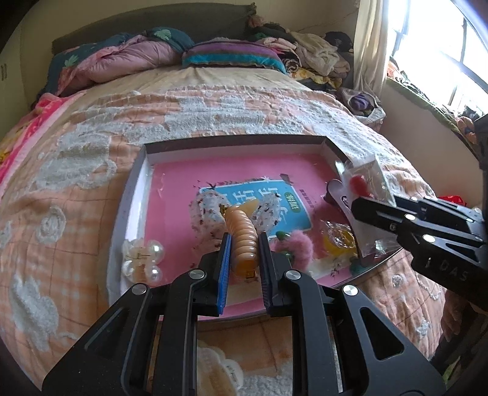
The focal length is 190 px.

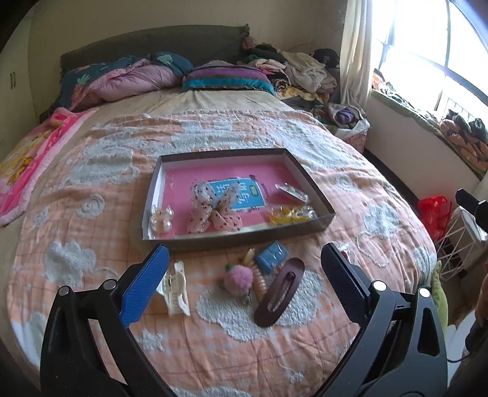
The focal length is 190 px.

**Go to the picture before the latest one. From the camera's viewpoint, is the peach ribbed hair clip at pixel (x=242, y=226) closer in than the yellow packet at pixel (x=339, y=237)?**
yes

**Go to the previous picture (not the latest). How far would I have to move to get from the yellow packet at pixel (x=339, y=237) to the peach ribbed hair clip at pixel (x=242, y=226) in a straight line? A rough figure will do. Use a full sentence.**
The straight-line distance between the yellow packet at pixel (x=339, y=237) and the peach ribbed hair clip at pixel (x=242, y=226) is 0.12 m.

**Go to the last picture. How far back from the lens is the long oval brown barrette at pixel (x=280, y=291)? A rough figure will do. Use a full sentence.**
The distance from the camera to the long oval brown barrette at pixel (x=280, y=291) comes out to 0.21 m.

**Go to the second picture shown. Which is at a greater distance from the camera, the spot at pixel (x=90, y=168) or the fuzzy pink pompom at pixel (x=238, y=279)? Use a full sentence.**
Out of the spot at pixel (x=90, y=168) and the fuzzy pink pompom at pixel (x=238, y=279), the one further from the camera is the spot at pixel (x=90, y=168).

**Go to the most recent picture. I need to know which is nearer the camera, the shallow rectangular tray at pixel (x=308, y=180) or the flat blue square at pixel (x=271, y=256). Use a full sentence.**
Comparing the shallow rectangular tray at pixel (x=308, y=180) and the flat blue square at pixel (x=271, y=256), the smaller distance from the camera belongs to the flat blue square.

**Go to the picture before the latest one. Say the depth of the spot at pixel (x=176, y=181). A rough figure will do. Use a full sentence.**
As far as I can tell, the spot at pixel (x=176, y=181) is 0.24 m from the camera.

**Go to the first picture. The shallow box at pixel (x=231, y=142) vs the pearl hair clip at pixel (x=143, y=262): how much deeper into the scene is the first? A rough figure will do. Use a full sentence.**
Relative to the pearl hair clip at pixel (x=143, y=262), the shallow box at pixel (x=231, y=142) is further back by 0.14 m.

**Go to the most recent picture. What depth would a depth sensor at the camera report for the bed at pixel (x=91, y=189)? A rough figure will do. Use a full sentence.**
The estimated depth of the bed at pixel (x=91, y=189) from the camera is 0.32 m.

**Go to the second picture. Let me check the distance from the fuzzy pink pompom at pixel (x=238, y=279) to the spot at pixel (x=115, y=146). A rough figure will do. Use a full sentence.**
The direct distance between the fuzzy pink pompom at pixel (x=238, y=279) and the spot at pixel (x=115, y=146) works out to 0.52 m.

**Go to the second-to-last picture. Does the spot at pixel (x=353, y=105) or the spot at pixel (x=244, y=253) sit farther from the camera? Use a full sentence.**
Seen from the camera, of the spot at pixel (x=353, y=105) and the spot at pixel (x=244, y=253) the further one is the spot at pixel (x=353, y=105).

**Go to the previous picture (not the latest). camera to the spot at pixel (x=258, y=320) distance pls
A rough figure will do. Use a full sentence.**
The scene depth at the spot at pixel (x=258, y=320) is 0.13 m.

